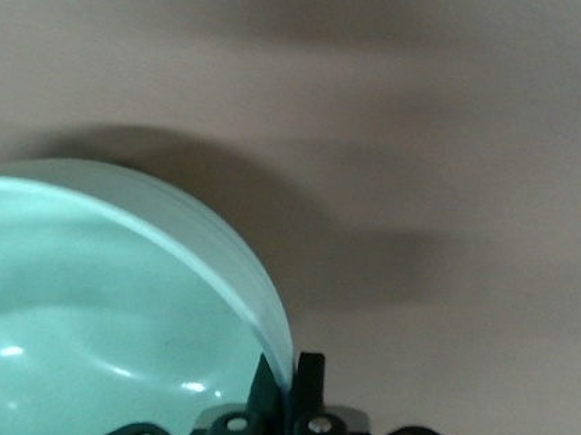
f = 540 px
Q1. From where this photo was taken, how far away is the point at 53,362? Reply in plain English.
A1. The estimated depth of the point at 53,362 from the camera is 0.198 m.

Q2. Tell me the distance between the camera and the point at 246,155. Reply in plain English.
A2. The distance from the camera to the point at 246,155 is 0.176 m.

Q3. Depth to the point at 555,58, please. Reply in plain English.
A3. The camera's distance to the point at 555,58 comes out to 0.149 m.

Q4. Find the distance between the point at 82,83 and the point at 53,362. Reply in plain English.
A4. A straight line from the point at 82,83 to the point at 53,362 would be 0.099 m long.

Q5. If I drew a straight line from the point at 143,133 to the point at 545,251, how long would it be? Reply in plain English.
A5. The estimated distance from the point at 545,251 to the point at 143,133 is 0.142 m.

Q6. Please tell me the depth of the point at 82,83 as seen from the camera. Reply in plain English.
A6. The point at 82,83 appears at a camera distance of 0.170 m.

